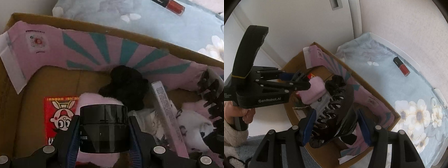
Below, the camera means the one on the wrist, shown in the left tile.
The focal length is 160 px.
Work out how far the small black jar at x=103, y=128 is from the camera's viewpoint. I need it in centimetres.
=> 10.1 centimetres
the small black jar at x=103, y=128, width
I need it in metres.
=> 0.034 metres
